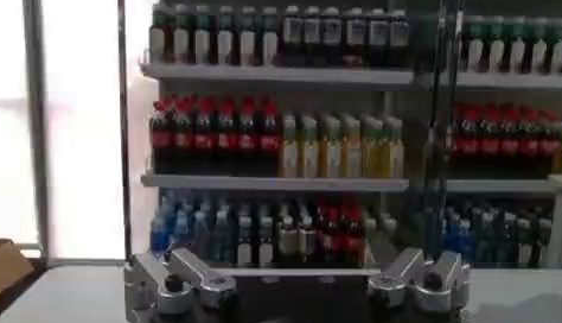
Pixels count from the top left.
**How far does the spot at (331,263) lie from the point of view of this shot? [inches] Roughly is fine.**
54

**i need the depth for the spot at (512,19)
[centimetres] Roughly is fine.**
133

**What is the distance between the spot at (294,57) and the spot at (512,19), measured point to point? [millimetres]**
755

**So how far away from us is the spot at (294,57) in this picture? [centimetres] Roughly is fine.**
129

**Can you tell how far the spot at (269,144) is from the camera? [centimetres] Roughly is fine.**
129

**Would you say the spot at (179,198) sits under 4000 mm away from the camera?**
Yes.

